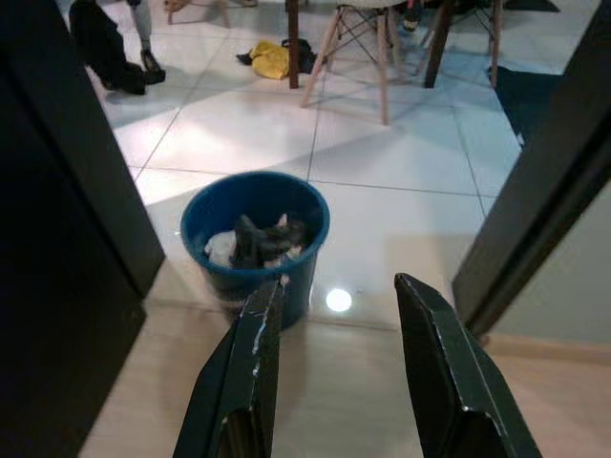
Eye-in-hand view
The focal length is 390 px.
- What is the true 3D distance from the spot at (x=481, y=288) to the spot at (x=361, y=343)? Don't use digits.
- Eleven inches
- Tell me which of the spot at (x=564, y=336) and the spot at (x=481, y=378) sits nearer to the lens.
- The spot at (x=481, y=378)
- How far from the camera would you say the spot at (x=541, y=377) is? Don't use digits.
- Thirty-two inches
